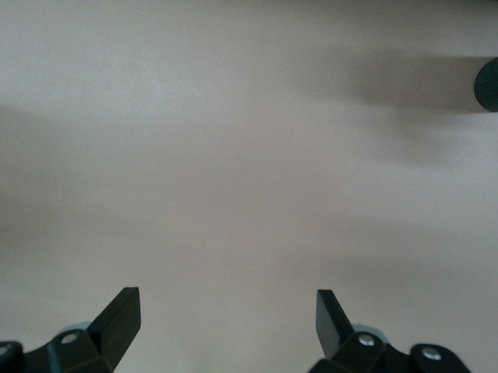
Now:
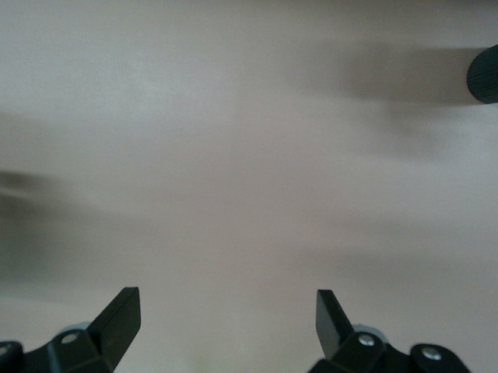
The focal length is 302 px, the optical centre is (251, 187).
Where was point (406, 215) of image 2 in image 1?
[411, 221]
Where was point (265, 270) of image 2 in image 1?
[269, 273]
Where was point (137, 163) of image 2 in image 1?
[144, 162]
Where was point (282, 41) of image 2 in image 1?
[291, 45]
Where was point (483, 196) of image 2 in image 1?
[488, 204]
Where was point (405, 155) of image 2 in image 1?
[411, 160]
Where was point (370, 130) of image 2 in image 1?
[377, 136]
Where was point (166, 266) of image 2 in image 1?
[169, 267]
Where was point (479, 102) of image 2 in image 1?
[486, 111]
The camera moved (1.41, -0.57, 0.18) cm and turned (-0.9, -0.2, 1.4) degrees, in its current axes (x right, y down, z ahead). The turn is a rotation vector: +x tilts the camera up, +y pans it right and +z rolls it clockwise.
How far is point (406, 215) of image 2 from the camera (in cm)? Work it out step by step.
Same point in image 1: (411, 221)
Lens distortion: small
With the camera's turn undone = (411, 221) rotated by (0.9, 0.2, -1.4) degrees = (413, 212)
Disparity in x = 413 - 406 = 7 px, too small to triangulate
Estimated depth ≈ 57.4 cm
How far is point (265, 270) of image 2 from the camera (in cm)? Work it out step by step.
Same point in image 1: (269, 273)
Lens distortion: small
With the camera's turn undone = (269, 273) rotated by (0.9, 0.2, -1.4) degrees = (272, 267)
Disparity in x = 272 - 265 = 7 px, too small to triangulate
Estimated depth ≈ 61.3 cm
